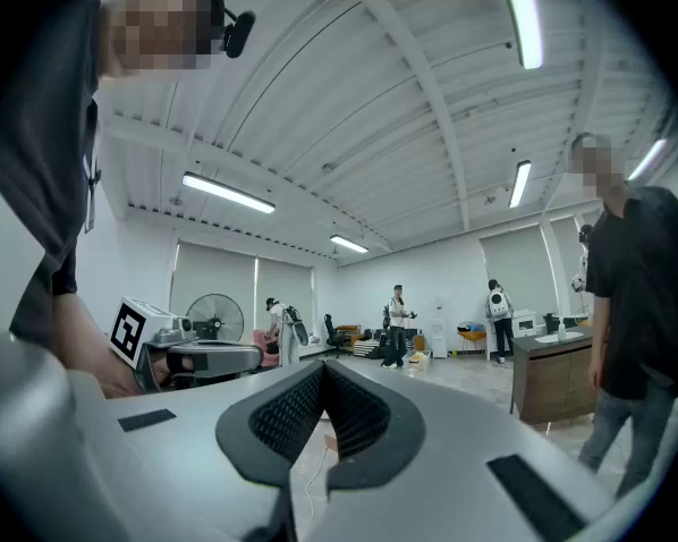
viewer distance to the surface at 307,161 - 1.818 meters.
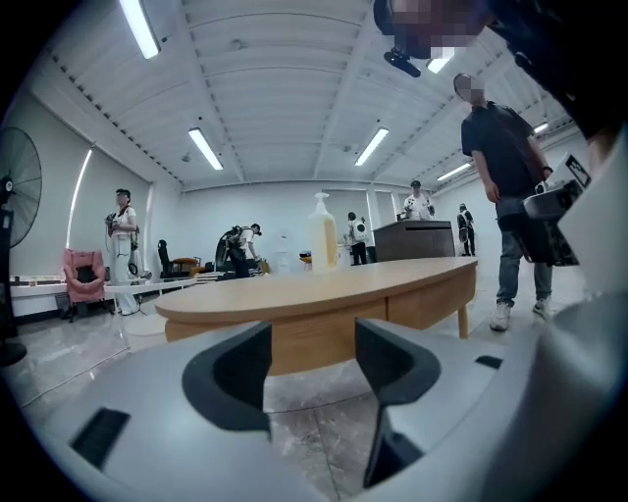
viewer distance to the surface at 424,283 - 0.241 meters.
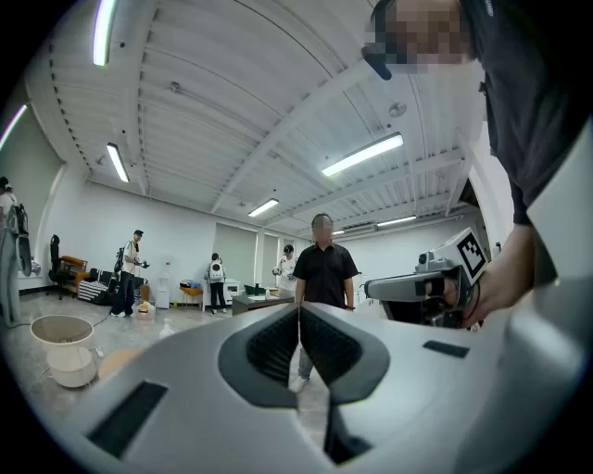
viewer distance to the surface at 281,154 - 2.009 meters.
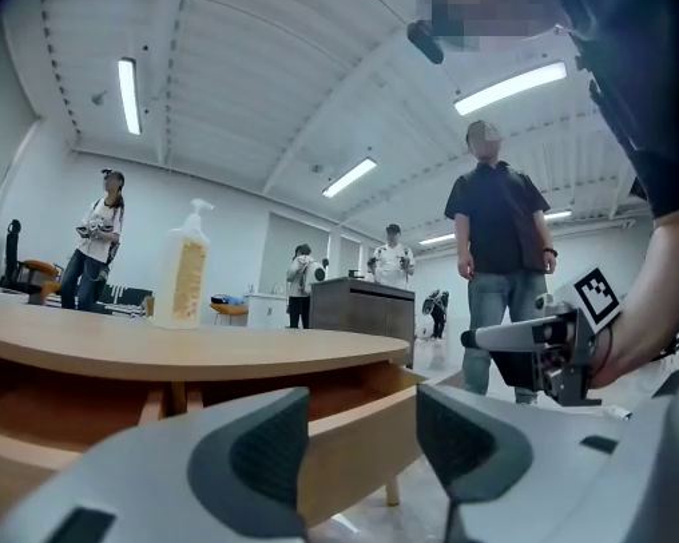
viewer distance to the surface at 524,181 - 0.770 meters.
